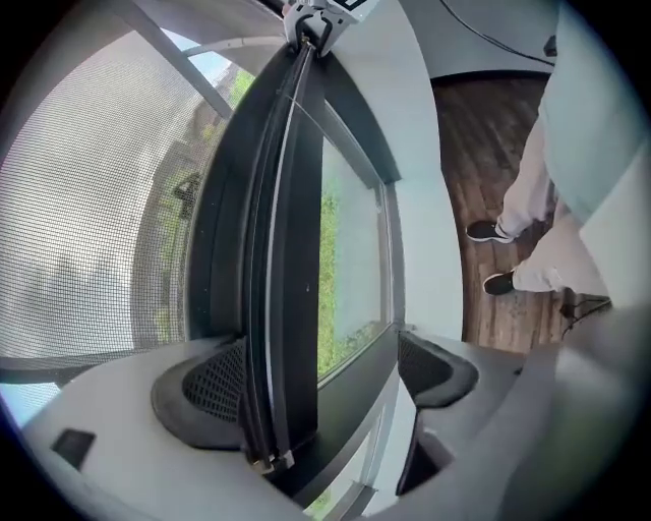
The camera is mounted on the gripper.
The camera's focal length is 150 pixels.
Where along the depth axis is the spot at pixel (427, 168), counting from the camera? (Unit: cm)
It's roughly 71.3cm from the lens.

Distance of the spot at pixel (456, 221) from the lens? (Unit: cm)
Depth: 66.1cm.

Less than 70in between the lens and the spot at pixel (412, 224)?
yep

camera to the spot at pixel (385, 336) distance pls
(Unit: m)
About 0.580m.

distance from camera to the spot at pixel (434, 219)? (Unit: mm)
715mm from the camera.

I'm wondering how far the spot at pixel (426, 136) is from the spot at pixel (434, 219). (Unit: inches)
Around 16.5in.

